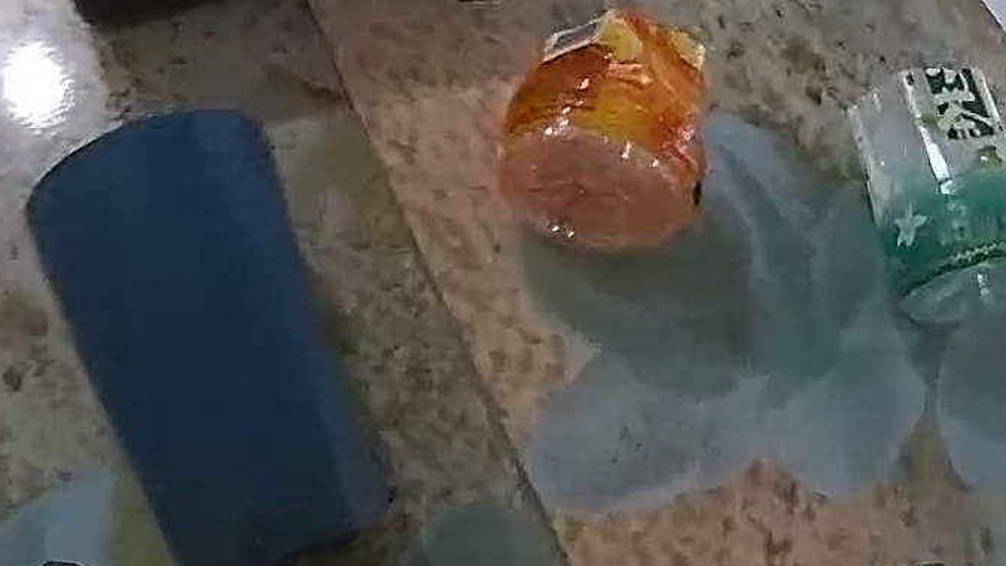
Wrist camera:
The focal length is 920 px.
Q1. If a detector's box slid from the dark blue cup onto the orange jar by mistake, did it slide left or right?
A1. Right

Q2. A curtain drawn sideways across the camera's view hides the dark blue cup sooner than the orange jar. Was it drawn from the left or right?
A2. Left

